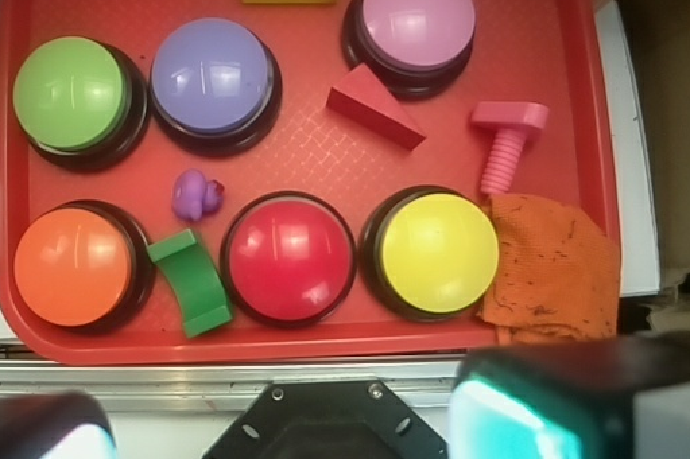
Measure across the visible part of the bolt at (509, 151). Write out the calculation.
Real span ~ 5.9 cm
Edges: (509, 102), (509, 189)
Span in the image = 189 - 102 = 87 px
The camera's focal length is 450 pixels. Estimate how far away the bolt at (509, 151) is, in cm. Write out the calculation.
Distance = focal length * real span / span in the image = 450 * 5.9 / 87 = 30.5 cm
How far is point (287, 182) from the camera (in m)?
0.315
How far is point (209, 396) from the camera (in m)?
0.311
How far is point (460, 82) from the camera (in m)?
0.316
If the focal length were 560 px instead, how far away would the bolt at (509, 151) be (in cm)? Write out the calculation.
Distance = focal length * real span / span in the image = 560 * 5.9 / 87 = 38.0 cm
